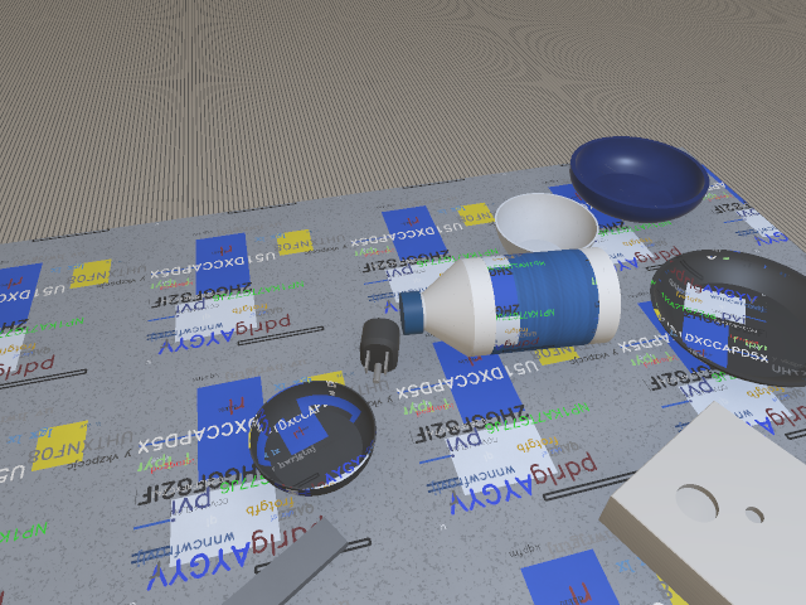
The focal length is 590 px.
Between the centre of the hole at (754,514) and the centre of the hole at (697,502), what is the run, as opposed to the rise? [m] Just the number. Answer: 0.029
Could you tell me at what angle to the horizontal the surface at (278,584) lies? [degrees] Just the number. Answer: 0
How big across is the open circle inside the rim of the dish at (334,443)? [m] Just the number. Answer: 0.074
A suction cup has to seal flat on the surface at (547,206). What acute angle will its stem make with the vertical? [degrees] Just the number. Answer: 69
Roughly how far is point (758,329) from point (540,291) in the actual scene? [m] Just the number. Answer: 0.186
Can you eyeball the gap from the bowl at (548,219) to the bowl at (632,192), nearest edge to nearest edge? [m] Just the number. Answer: 0.037
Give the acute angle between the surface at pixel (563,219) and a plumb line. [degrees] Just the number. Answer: 28
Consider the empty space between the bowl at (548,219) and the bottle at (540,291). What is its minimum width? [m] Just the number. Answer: 0.006
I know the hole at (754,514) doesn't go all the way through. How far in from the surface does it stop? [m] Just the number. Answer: 0.004
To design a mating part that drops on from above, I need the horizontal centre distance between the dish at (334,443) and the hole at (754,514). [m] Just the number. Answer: 0.246
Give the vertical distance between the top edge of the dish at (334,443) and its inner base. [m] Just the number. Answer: 0.020
